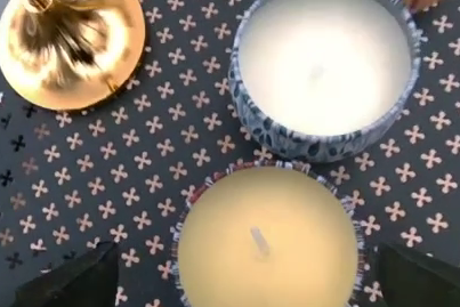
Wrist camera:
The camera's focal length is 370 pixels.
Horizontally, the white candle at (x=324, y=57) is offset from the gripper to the right.
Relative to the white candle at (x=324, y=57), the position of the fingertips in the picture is lower.
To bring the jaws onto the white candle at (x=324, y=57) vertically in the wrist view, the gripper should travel 0.057 meters up.
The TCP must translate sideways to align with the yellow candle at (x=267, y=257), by 0.005 meters right.
